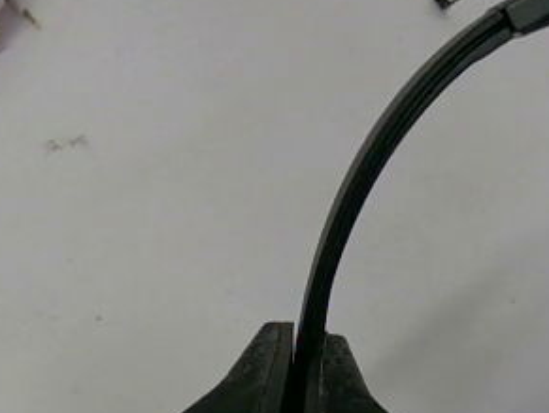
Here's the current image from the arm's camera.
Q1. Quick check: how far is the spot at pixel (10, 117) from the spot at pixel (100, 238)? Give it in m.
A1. It comes to 0.098 m.

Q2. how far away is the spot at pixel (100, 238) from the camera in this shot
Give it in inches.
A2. That's 17.2 in.

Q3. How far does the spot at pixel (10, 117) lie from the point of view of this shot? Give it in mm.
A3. Somewhere near 467 mm.

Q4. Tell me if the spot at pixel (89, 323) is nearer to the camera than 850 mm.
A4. Yes

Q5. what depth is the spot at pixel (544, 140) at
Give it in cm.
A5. 50.8 cm or so.

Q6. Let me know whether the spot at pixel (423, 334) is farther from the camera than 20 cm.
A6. Yes

